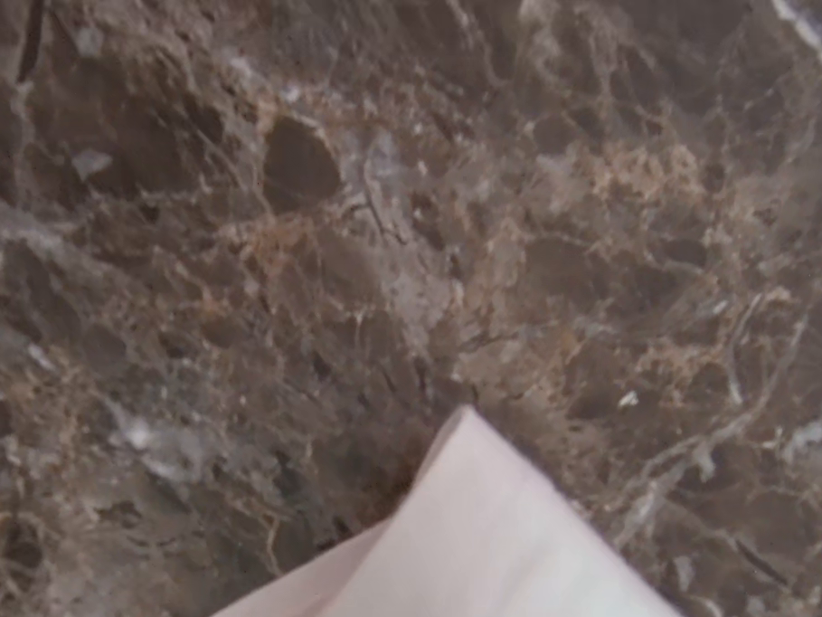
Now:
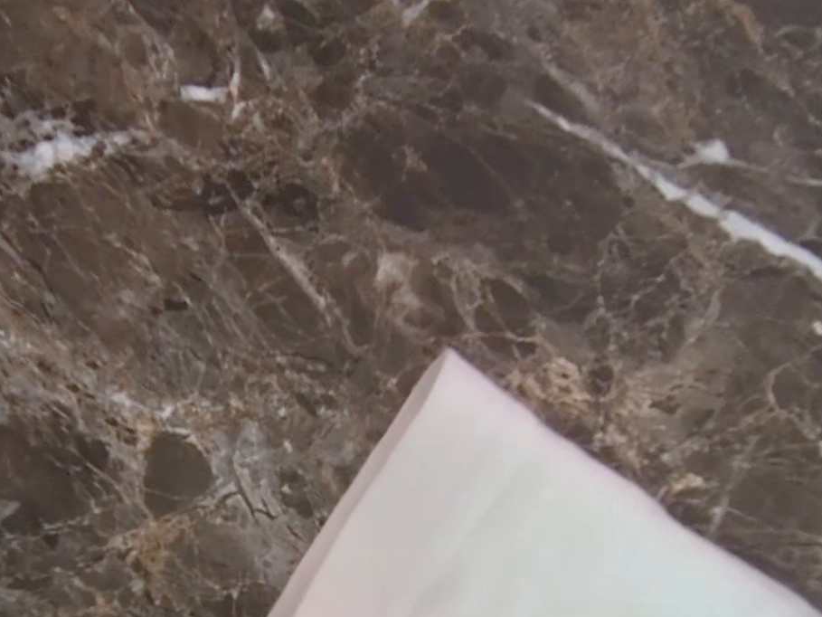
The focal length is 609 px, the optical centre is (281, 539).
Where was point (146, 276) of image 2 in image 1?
out of view
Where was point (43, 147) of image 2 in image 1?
out of view
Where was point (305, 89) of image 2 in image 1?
out of view
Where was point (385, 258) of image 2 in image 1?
out of view
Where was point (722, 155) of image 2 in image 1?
out of view
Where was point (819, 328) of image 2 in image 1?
out of view
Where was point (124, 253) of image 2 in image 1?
out of view
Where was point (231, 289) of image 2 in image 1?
out of view
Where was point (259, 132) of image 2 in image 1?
out of view
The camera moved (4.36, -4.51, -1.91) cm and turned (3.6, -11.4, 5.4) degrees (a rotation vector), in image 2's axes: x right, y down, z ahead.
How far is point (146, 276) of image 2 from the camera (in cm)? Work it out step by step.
In image 1: out of view, so can't triangulate
Depth by eye ≈ 14.0 cm
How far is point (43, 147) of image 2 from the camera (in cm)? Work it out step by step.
In image 1: out of view, so can't triangulate
Depth by eye ≈ 14.4 cm
